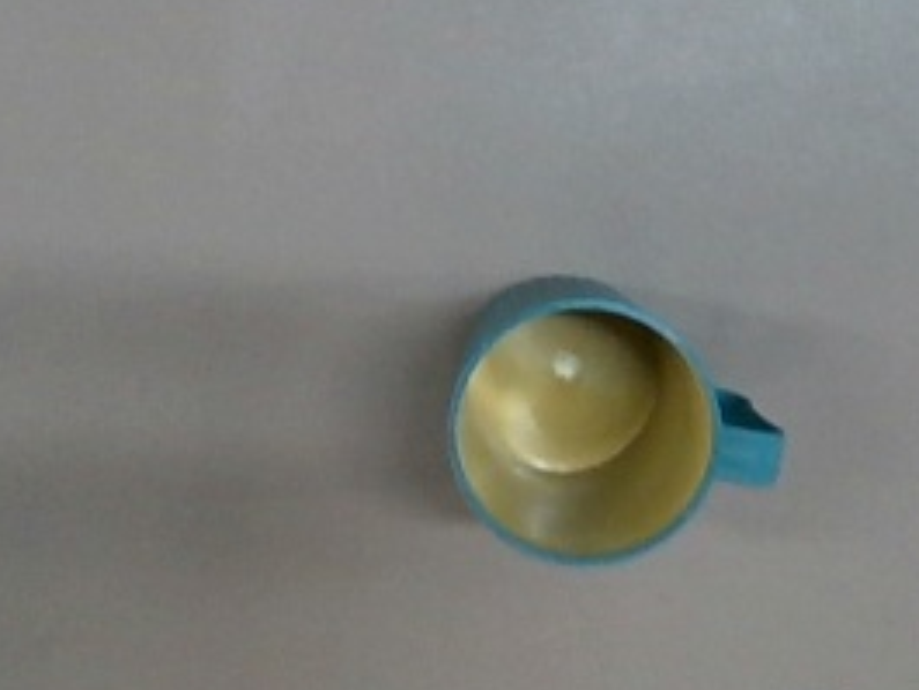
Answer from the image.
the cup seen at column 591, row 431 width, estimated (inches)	4
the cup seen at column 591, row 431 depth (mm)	498
